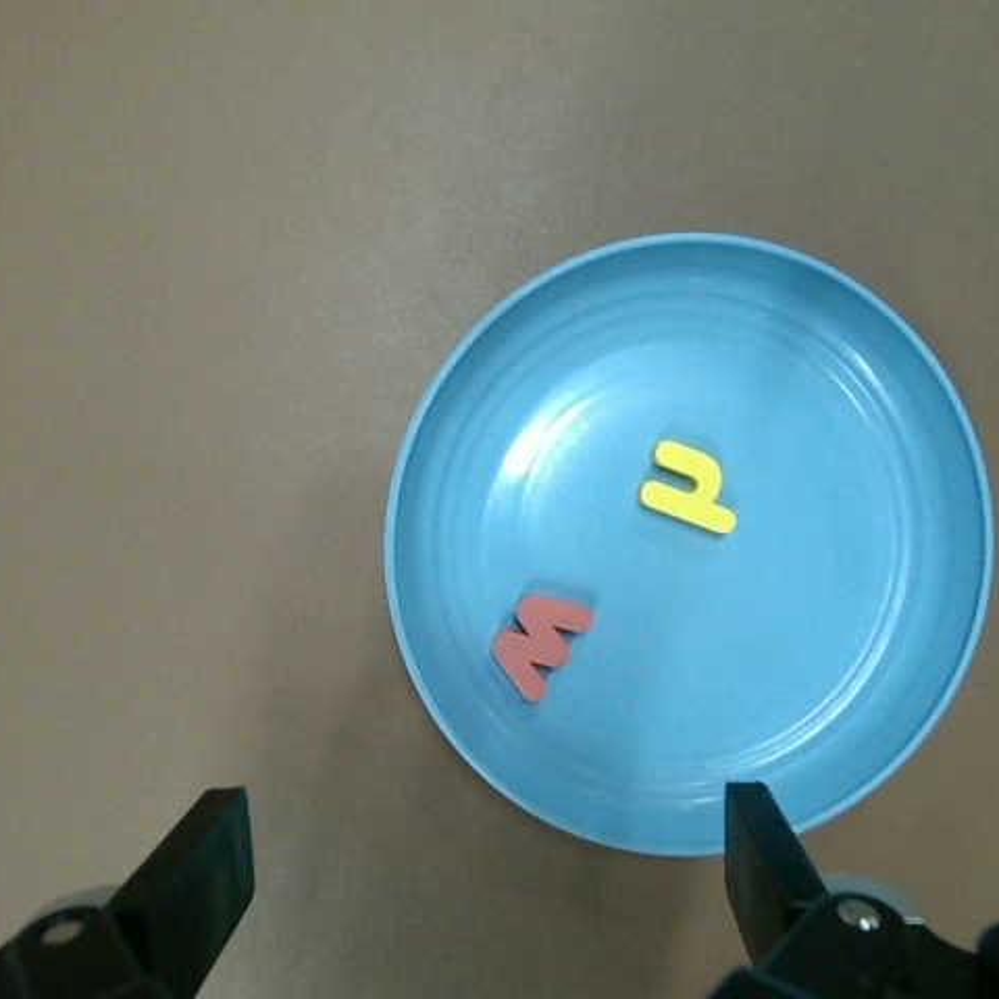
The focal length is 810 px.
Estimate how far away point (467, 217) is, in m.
0.271
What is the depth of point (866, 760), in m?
0.267
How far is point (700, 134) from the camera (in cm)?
27.8
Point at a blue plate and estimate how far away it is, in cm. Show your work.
Position in the image: (914, 627)
Opposite edges: (394, 622), (983, 464)
Span in the image = sqrt((983 - 394)^2 + (622 - 464)^2) = 610 px
Actual span: about 19.6 cm
Distance from the camera = focal length * actual span / span in the image = 810 * 19.6 / 610 = 26.0 cm
